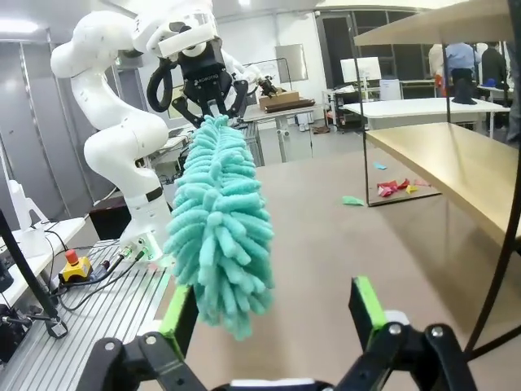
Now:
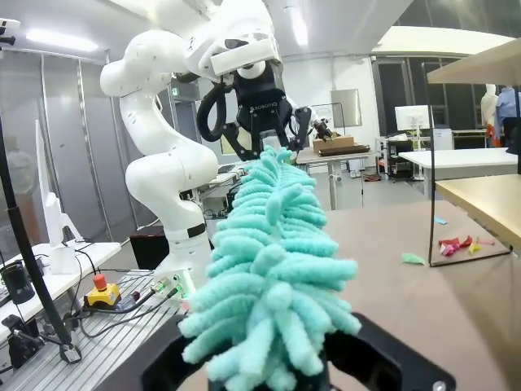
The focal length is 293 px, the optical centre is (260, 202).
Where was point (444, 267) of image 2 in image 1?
[382, 206]
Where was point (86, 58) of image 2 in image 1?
[27, 39]
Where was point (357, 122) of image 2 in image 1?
[303, 76]
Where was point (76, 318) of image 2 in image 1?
[55, 296]
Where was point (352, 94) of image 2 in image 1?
[296, 48]
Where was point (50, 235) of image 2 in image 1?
[19, 220]
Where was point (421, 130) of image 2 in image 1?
[368, 81]
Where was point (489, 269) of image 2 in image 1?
[426, 206]
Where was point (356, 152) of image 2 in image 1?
[301, 107]
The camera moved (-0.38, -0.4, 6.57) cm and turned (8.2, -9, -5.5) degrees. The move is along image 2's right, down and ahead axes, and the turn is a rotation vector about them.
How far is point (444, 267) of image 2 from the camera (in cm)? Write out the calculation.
Match in image 1: (382, 206)
Lens distortion: too large to triangulate
Depth by eye ~ 46.1 cm
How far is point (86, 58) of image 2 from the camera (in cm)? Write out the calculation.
Match in image 1: (27, 39)
Lens distortion: too large to triangulate
Depth by eye ~ 345.0 cm
